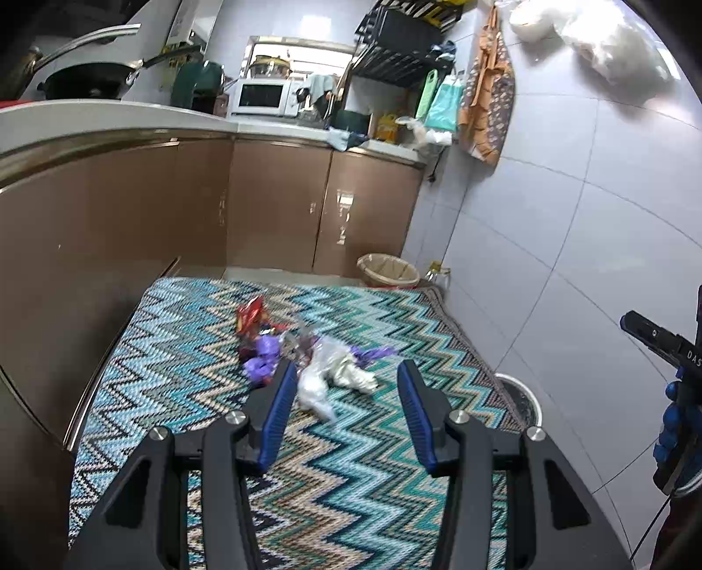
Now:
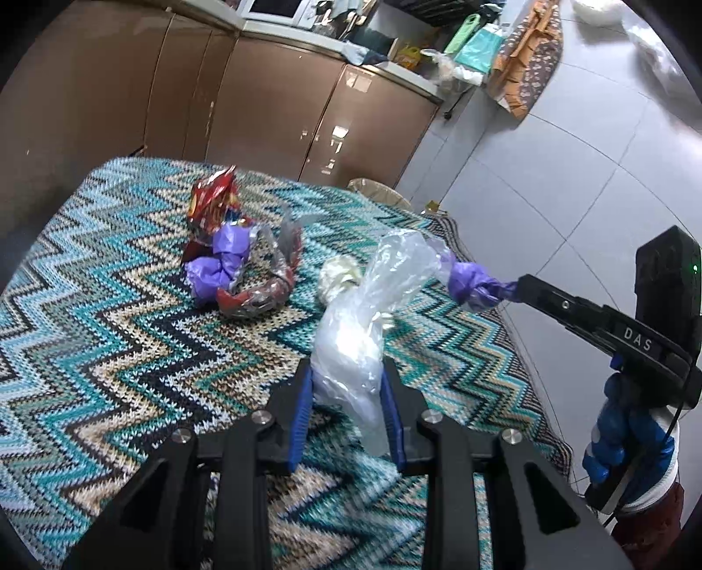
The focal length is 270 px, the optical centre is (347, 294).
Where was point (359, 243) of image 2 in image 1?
[358, 329]
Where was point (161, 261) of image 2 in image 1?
[223, 361]
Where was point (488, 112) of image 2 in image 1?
[466, 164]
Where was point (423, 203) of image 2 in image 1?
[427, 265]
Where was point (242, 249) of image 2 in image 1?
[276, 350]
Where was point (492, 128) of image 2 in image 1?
[473, 179]
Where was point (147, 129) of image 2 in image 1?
[178, 243]
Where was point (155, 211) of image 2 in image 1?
[209, 324]
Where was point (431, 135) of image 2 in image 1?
[421, 200]
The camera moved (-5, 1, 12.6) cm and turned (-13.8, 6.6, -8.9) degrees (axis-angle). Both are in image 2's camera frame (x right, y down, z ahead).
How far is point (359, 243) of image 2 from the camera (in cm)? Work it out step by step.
Same point in image 1: (358, 329)
Lens distortion: small
With the camera's turn undone = (358, 329) rotated by (13.8, -6.6, 8.9) degrees = (326, 263)
Disparity in x = 326 - 359 = -33 px
Pixels from centre = 326 - 347 = -21 px
Depth = (focal length × move right - pixels from centre × move ahead) / disparity = (270 × (-5) - (-21) × 12.6) / (-33) = (-1350 - (-264.6)) / (-33) = -1085.4 / (-33) = 32.9 cm
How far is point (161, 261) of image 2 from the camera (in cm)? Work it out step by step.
Same point in image 1: (223, 361)
Lens distortion: too large to triangulate
Estimated depth ≈ 19.3 cm
